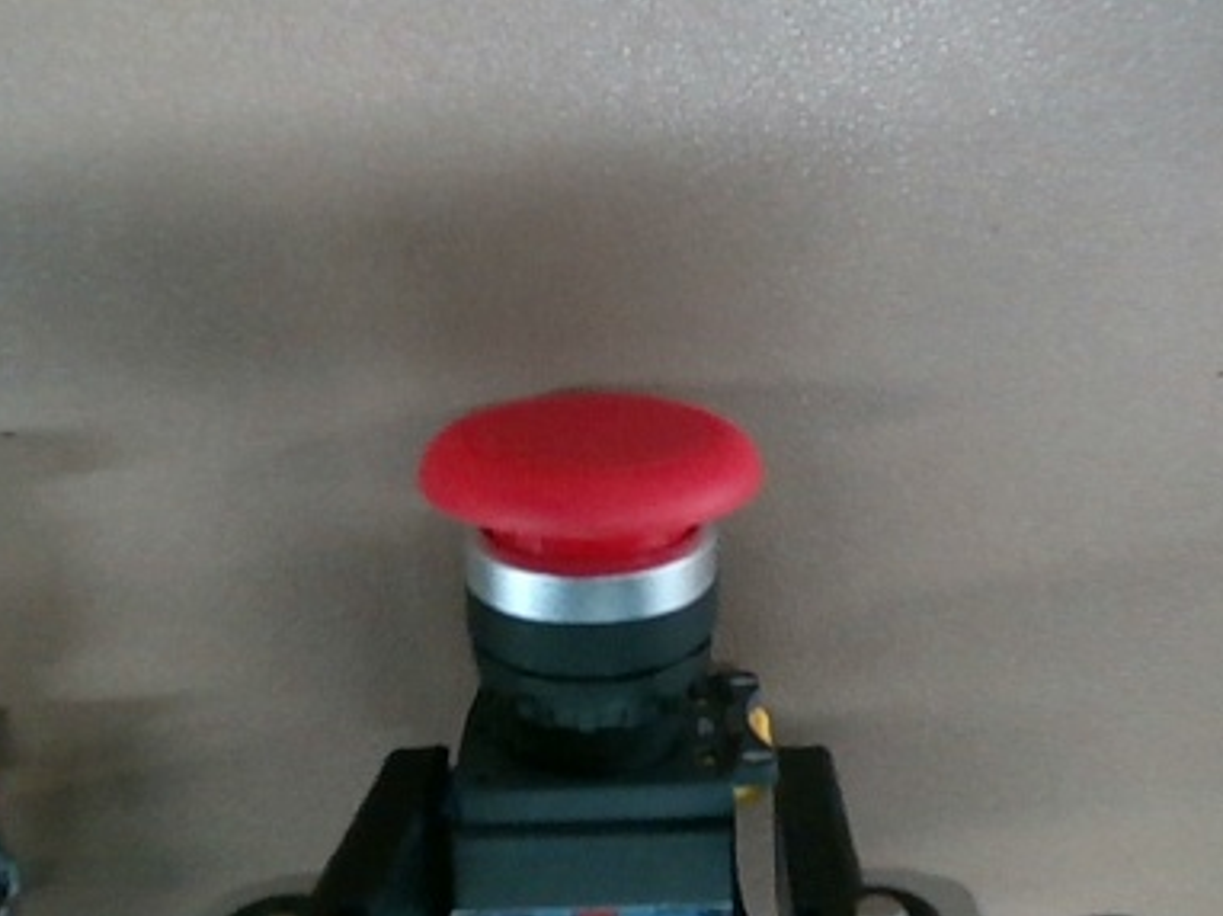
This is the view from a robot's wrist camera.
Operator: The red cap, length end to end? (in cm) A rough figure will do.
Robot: 4 cm.
